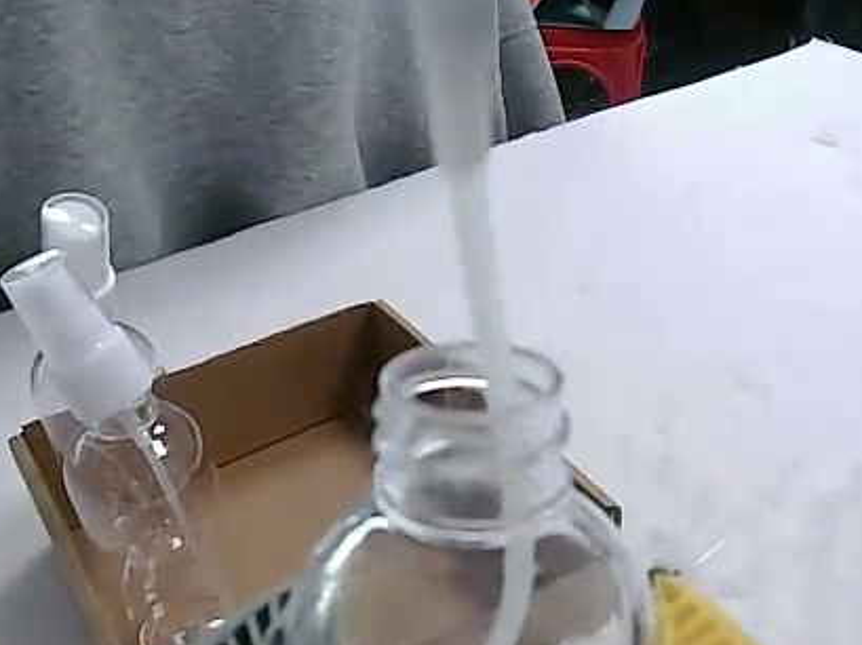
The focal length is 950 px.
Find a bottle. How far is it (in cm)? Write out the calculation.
Pixel: (135, 468)
Opposite edges: (64, 469), (196, 425)
Size in the image = sqrt((196 - 64)^2 + (469 - 425)^2) = 139 px
Physical size: about 4.0 cm
Distance from the camera = focal length * physical size / size in the image = 950 * 4.0 / 139 = 27.3 cm
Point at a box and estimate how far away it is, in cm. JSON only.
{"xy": [281, 405], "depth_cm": 39.8}
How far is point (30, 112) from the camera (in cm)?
45.7
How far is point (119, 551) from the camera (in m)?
0.301
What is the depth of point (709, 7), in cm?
182.9
